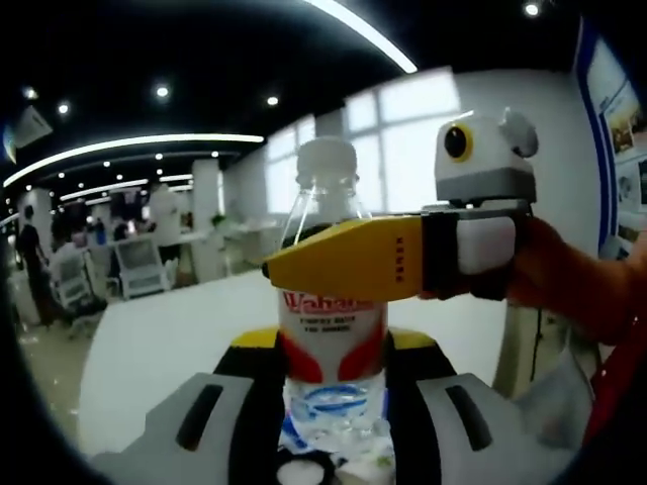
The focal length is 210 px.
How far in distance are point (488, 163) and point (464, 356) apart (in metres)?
0.480

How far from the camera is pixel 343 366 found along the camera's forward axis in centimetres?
7.7

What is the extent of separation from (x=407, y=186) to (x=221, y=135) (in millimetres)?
3451

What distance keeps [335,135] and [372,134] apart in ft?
2.220

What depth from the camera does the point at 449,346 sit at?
42.8 centimetres

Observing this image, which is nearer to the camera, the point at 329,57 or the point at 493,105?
the point at 493,105

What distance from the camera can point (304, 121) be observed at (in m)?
3.434

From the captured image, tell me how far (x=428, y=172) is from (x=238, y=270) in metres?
3.421

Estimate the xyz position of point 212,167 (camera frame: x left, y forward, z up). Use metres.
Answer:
(3.216, 4.954, 1.894)

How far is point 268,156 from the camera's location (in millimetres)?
4362

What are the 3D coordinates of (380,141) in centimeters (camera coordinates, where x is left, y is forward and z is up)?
(-63.9, 256.6, 124.6)

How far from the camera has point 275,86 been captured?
2631 mm

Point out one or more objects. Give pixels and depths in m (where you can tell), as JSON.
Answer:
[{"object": "white table", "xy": [172, 344], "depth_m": 0.446}, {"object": "clear wahaha water bottle", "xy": [332, 333]}]

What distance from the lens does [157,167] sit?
13.466 ft

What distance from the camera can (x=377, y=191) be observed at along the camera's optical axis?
2738mm

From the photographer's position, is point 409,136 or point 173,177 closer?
point 409,136

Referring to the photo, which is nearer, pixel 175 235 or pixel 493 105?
pixel 493 105

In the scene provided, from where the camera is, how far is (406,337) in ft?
0.284
